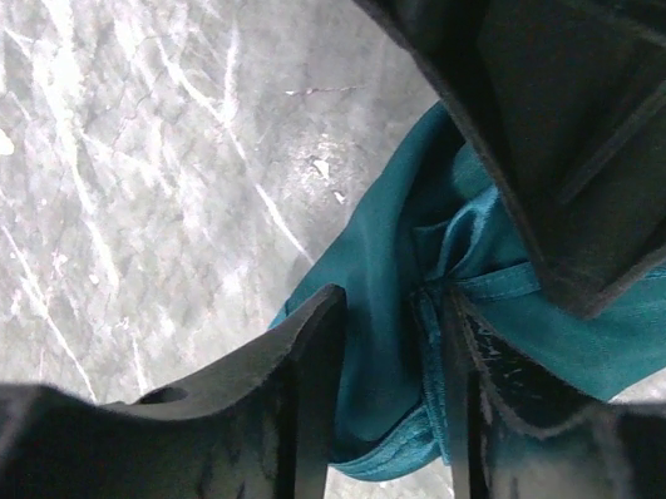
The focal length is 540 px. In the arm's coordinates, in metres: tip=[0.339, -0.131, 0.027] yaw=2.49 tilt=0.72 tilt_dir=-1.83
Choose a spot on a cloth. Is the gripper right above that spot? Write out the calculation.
Cloth: at (428, 237)
Going straight down, the gripper lands at: (391, 294)
Gap right in the image: about 0.010 m
Gap up in the image: about 0.016 m
Image right, in the arm's axes = (cos(yaw), sin(yaw)) = (cos(2.49), sin(2.49)) = (-0.795, 0.606)
Image up, in the arm's axes = (-sin(yaw), cos(yaw)) = (-0.606, -0.795)
Move = gap right * image right + gap up * image up = 0.010 * (-0.795, 0.606) + 0.016 * (-0.606, -0.795) = (-0.018, -0.007) m
Target = tip + move = (0.339, -0.131) + (-0.018, -0.007) = (0.321, -0.138) m
Distance to move = sqrt((-0.018)^2 + (-0.007)^2) = 0.019 m
Lined up (within 0.02 m)? 0.019 < 0.02, so yes
